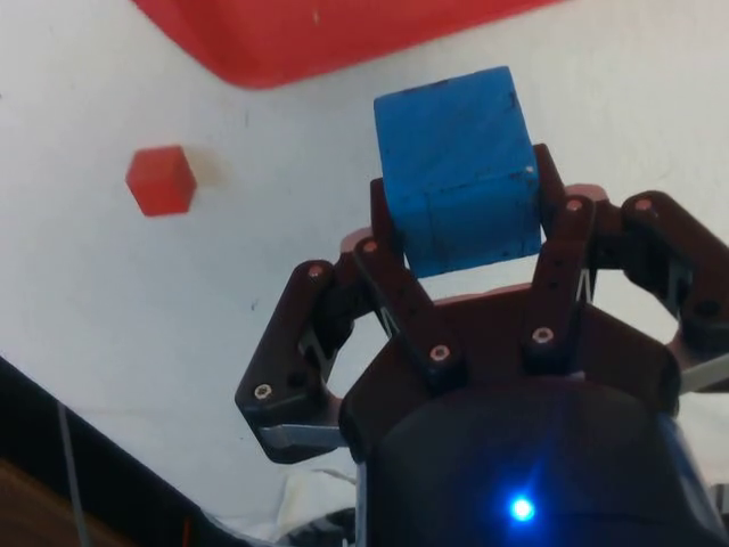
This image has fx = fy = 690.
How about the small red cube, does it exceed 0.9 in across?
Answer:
yes
